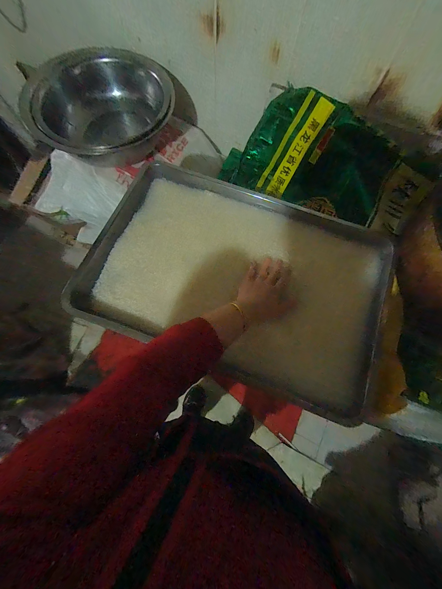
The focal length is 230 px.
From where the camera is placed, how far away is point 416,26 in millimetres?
442

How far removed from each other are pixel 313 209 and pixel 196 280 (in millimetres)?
335

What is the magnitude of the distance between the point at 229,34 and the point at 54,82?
47.5 cm

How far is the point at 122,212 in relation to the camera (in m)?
0.506

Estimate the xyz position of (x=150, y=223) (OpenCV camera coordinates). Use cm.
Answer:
(-15.7, -16.0, 52.4)

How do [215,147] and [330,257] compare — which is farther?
[215,147]

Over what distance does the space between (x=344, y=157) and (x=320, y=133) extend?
0.257ft

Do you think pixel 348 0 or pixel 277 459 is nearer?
pixel 348 0

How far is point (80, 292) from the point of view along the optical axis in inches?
17.96

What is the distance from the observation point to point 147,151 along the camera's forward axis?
707mm

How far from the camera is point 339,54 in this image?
0.518 metres

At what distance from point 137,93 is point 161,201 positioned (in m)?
0.438

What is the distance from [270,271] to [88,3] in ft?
3.132

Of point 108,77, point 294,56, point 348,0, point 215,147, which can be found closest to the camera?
point 348,0

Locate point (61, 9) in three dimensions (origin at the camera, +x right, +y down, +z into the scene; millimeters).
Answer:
(-535, -960, 787)

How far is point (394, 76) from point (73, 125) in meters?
0.822

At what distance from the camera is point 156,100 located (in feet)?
2.286

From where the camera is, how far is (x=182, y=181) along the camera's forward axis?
1.838ft

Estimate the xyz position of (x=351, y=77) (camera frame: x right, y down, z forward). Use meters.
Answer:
(0.297, -0.494, 0.533)

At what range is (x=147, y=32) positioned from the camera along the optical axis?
0.660 meters

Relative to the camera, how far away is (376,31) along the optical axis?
18.43 inches

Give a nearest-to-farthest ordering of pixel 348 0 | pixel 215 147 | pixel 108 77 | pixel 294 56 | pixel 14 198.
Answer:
pixel 348 0, pixel 294 56, pixel 108 77, pixel 215 147, pixel 14 198

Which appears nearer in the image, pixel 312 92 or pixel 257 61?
pixel 312 92
